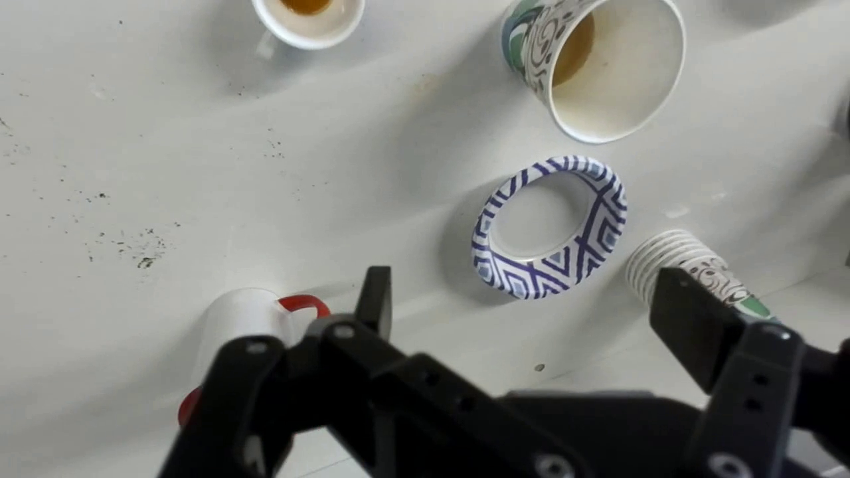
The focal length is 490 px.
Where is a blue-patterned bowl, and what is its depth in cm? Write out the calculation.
Position in the image: (601, 232)
Edge pixels: (484, 282), (614, 172)
Size in pixels = sqrt((614 - 484)**2 + (282 - 172)**2) = 170 px
True size ~ 14.9 cm
Distance = focal length * true size / size in pixels = 490 * 14.9 / 170 = 42.9 cm
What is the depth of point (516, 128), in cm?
41.5
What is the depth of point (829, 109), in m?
0.494
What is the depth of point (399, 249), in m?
0.453
